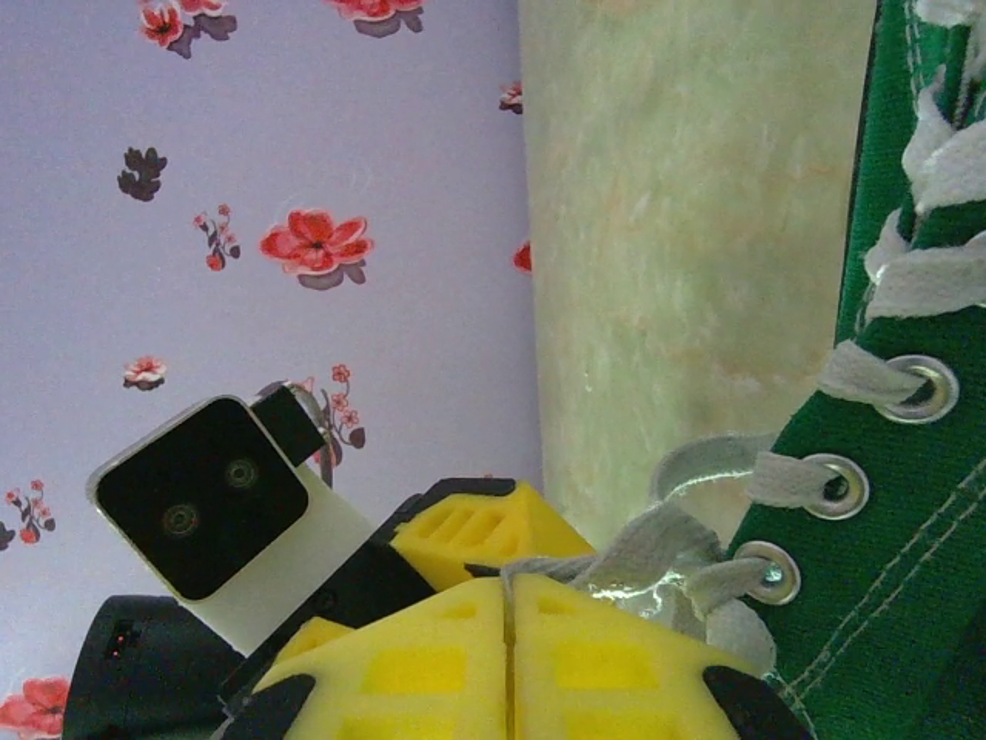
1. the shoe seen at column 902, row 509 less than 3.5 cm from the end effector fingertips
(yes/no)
no
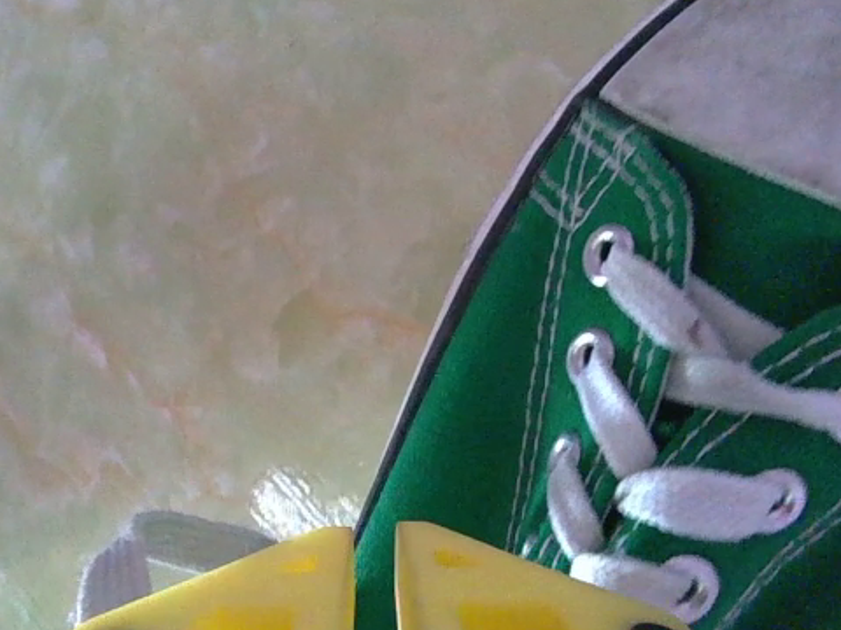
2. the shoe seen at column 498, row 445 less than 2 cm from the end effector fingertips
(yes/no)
no
